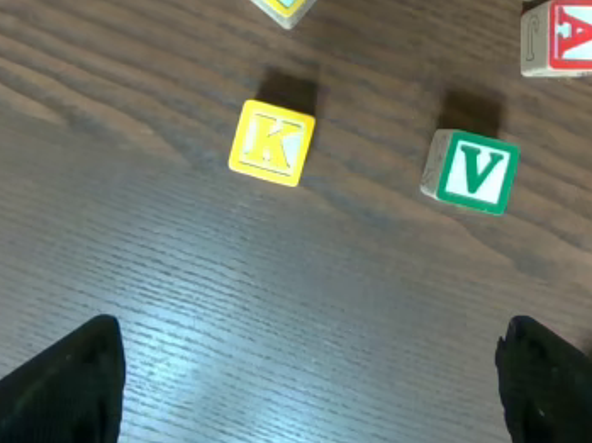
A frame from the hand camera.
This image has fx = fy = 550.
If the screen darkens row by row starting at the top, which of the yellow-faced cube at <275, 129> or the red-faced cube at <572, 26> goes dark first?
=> the red-faced cube
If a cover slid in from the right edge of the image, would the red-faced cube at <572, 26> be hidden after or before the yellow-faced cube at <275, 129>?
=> before
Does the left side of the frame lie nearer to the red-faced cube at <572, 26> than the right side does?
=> no
